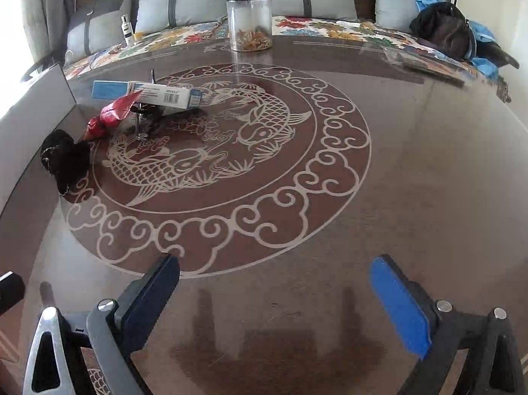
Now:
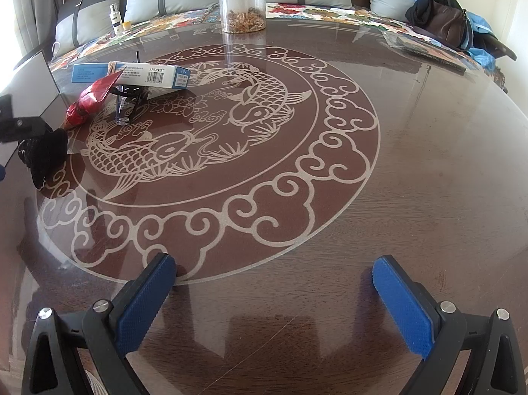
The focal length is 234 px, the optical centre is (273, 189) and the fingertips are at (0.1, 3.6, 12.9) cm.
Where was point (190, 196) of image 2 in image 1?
[204, 205]
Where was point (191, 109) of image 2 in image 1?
[203, 128]
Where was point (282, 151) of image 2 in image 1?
[283, 167]
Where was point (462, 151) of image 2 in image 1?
[455, 166]
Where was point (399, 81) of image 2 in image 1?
[397, 98]
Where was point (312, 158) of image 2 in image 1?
[308, 174]
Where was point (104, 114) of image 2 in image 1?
[122, 128]
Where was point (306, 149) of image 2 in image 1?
[304, 166]
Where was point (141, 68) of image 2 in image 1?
[158, 89]
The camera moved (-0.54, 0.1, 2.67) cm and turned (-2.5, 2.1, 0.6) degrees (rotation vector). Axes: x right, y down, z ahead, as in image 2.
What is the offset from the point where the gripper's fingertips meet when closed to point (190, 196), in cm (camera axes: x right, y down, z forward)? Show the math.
Same point in image 1: (204, 205)
Lens distortion: small
Without the rotation = (204, 205) rotated by (2.5, -2.1, -0.6) degrees = (195, 196)
Shift in x = 195 - 190 = 5 px, too small to triangulate
Depth ~ 13.9 cm
Right of the camera ~ -5.1 cm
Down from the camera ~ 0.4 cm
Offset = (right, down, depth) - fingertips = (-5.1, 0.4, 13.9) - (0.1, 3.6, 12.9) = (-5.2, -3.2, 1.0) cm
Between the fingers? no
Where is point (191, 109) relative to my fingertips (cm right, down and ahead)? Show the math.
Same point in image 1: (203, 128)
Lens distortion: small
Without the rotation = (203, 128) rotated by (2.5, -2.1, -0.6) degrees = (192, 117)
Shift in y = 117 - 109 = 8 px, too small to triangulate
Depth ~ 19.4 cm
Right of the camera ~ -7.4 cm
Down from the camera ~ -7.2 cm
Offset = (right, down, depth) - fingertips = (-7.4, -7.2, 19.4) - (0.1, 3.6, 12.9) = (-7.5, -10.8, 6.5) cm
Between the fingers? no
